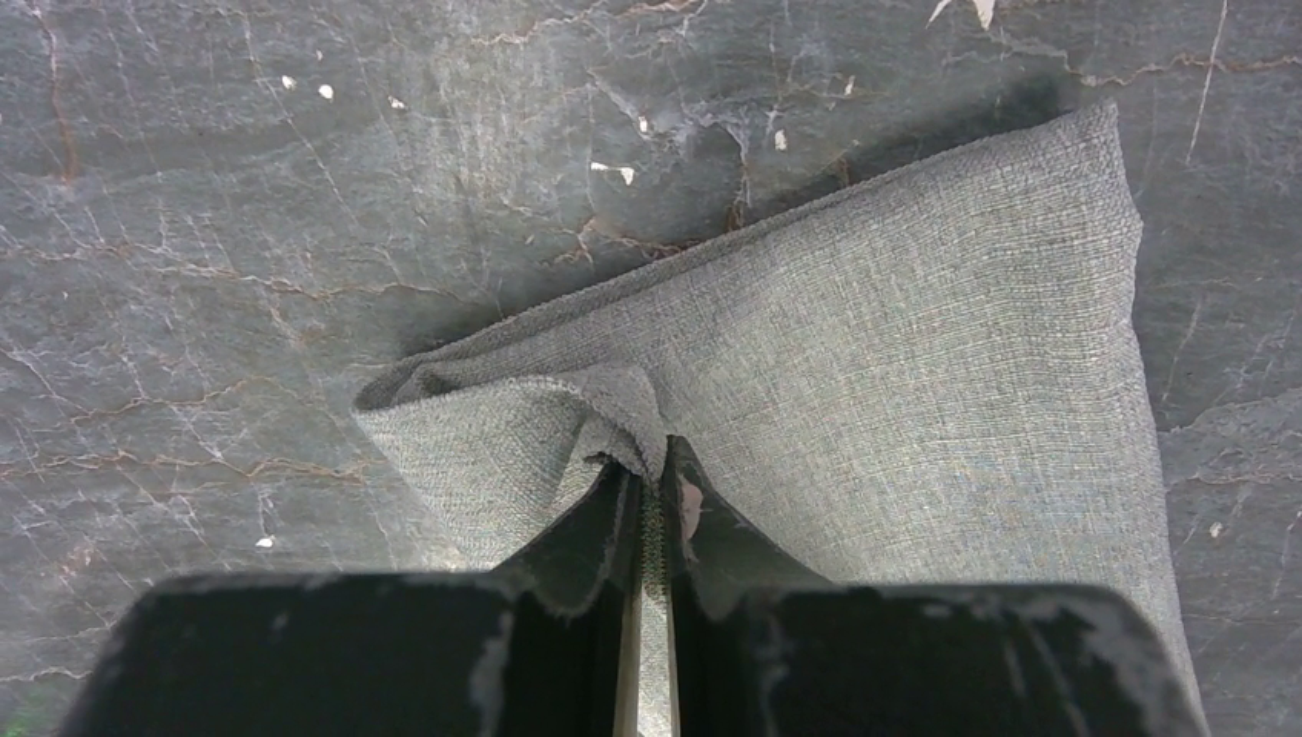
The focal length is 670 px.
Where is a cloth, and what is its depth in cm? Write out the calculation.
Pixel: (879, 349)
Endpoints: (423, 497), (1148, 408)
Size in pixels = √((1148 - 423)² + (497 - 408)²) = 730 px
Actual size ≈ 16.0 cm
Depth = focal length × actual size / size in pixels = 670 × 16.0 / 730 = 14.7 cm
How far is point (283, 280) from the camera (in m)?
0.150
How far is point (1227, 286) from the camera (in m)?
0.146
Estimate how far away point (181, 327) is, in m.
0.157
